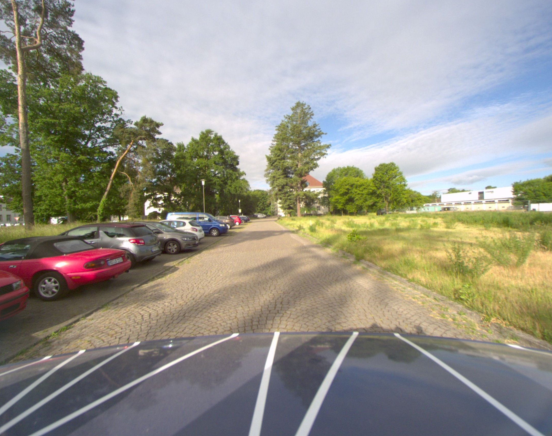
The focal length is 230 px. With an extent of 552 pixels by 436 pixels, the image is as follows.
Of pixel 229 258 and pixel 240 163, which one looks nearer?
pixel 229 258

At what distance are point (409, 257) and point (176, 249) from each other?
29.7ft

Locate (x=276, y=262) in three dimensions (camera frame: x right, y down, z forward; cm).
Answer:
(1, 155, 816)

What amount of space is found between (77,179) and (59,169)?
300 centimetres

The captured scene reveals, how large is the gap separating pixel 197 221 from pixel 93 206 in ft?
113

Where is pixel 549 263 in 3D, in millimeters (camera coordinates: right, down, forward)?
(6680, 1107, 5647)

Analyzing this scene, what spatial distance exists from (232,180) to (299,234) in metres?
51.8

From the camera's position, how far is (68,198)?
37413 millimetres

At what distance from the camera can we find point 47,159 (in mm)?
34214

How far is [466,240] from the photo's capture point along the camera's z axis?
11646mm

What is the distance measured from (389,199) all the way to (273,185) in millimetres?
27665

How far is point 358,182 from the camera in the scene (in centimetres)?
6015

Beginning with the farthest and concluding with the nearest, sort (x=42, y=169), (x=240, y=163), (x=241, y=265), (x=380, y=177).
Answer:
1. (x=240, y=163)
2. (x=380, y=177)
3. (x=42, y=169)
4. (x=241, y=265)

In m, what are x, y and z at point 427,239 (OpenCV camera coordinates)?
(8.01, 1.13, 12.24)

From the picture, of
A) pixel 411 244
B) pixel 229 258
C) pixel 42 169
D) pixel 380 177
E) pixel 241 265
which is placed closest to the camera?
pixel 241 265

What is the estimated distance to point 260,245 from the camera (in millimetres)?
12407

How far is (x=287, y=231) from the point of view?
22918mm

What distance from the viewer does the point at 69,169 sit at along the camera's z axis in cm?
3589

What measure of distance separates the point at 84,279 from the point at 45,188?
44737 mm

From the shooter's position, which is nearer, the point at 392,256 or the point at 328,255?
the point at 392,256

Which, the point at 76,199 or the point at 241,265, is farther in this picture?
the point at 76,199

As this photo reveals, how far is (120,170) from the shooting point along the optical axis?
40848mm

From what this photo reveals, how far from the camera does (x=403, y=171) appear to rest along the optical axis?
48.2 meters
